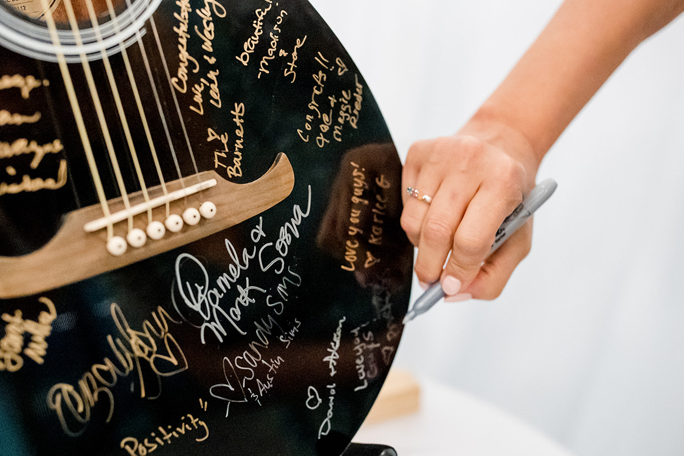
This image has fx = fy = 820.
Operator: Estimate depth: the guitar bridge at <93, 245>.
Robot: The guitar bridge at <93, 245> sits about 14.5 inches away.
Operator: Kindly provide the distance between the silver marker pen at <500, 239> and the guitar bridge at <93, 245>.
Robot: Best guess: 9.9 inches.
